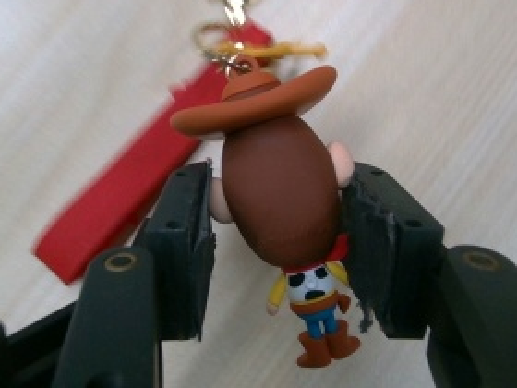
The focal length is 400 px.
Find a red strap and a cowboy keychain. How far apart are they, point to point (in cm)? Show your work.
Red strap: pixel (100, 218), depth ≈ 12.3 cm
Cowboy keychain: pixel (253, 204), depth ≈ 7.6 cm
Difference in the image plane ≈ 4.7 cm
Depth difference = 12.3 - 7.6 = 4.7 cm
Straight-line distance = sqrt(difference in the image plane^2 + depth difference^2) = sqrt(4.7^2 + 4.7^2) = 6.6 cm
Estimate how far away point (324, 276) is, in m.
0.080
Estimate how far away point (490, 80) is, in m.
0.136
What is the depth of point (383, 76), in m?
0.138
